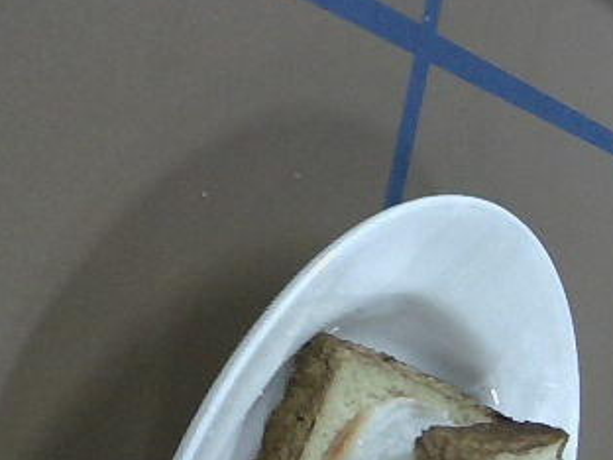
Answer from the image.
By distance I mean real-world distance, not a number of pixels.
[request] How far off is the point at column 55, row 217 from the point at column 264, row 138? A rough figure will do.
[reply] It's about 70 millimetres.
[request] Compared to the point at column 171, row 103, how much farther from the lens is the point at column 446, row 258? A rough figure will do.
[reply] I'd say 60 millimetres.
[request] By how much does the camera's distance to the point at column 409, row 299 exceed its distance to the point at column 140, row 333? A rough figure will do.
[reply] I'd say 60 millimetres.
